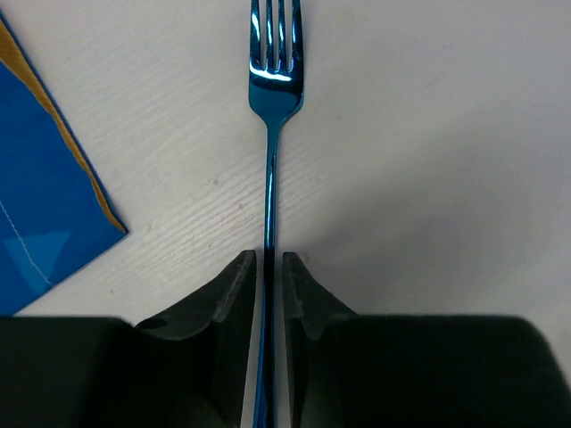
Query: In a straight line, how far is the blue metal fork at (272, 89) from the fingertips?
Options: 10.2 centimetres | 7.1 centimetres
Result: 7.1 centimetres
